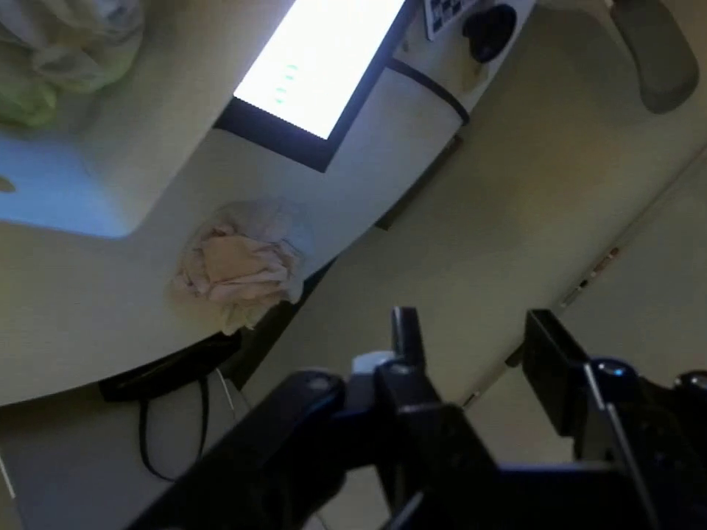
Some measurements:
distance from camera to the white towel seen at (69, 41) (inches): 19.7
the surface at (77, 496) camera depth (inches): 41.5
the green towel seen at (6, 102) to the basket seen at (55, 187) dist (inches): 3.8
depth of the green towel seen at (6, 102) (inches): 21.0
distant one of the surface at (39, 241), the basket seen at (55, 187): surface at (39, 241)
